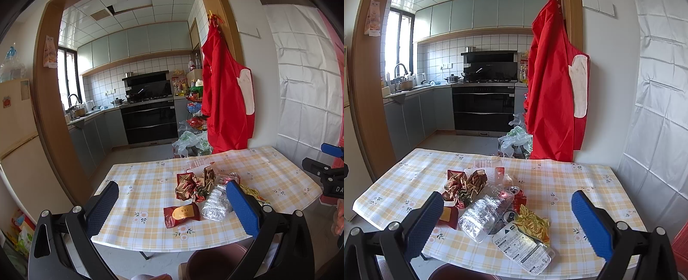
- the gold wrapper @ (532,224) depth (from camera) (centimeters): 42
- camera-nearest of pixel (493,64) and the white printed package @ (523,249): white printed package @ (523,249)
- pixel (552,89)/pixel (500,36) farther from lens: pixel (500,36)
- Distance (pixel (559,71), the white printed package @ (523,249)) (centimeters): 68
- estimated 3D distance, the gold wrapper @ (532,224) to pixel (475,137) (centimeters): 201
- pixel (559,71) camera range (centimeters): 65
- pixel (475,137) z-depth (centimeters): 230
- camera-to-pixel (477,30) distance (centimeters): 199
